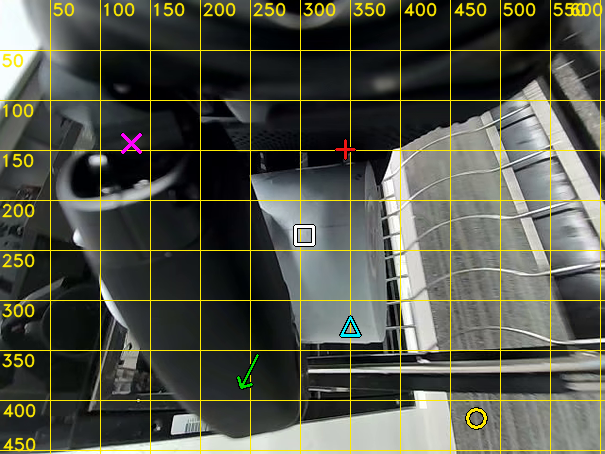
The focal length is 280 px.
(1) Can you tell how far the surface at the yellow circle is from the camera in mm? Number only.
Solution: 515
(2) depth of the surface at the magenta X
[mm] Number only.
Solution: 44
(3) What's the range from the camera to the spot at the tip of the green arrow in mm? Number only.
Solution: 60
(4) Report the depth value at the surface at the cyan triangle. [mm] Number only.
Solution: 93
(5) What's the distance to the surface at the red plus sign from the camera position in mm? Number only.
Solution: 84
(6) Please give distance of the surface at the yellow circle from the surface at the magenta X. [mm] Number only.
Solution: 679
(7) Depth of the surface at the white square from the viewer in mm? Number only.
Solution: 94
